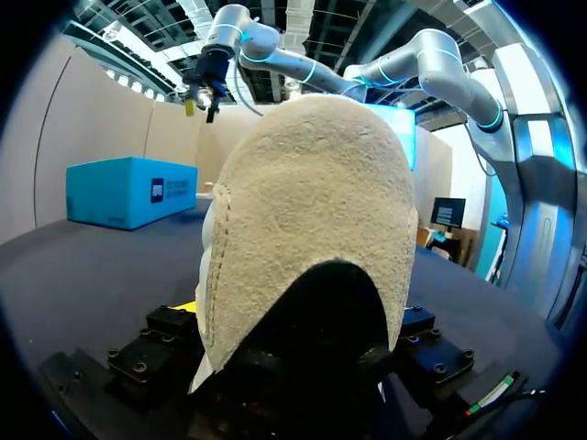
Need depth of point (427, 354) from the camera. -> Close to 52 mm.
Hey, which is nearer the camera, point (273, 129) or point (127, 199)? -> It looks like point (273, 129) is nearer.
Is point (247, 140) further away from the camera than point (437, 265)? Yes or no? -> no
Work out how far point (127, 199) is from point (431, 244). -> Around 2524 mm, point to point.
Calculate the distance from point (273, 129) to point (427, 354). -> About 108 mm apart.
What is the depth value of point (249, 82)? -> Looks like 4285 mm.
